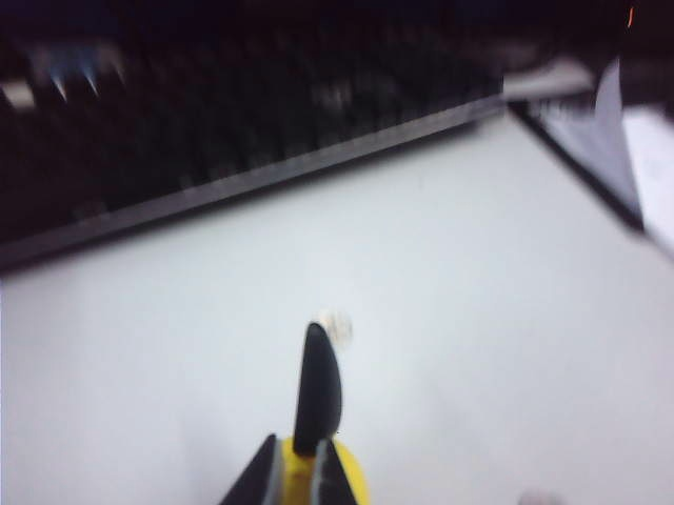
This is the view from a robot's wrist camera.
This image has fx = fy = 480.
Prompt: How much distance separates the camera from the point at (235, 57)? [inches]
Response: Around 13.2 in.

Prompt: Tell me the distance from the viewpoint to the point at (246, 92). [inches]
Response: 12.2 in or so.

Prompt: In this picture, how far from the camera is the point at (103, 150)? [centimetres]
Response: About 25.7 cm from the camera.

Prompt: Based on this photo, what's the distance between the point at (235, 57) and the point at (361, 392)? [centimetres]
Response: Best guess: 25.3 cm.

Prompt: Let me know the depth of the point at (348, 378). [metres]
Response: Maybe 0.206 m.

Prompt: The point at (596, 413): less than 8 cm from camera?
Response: No

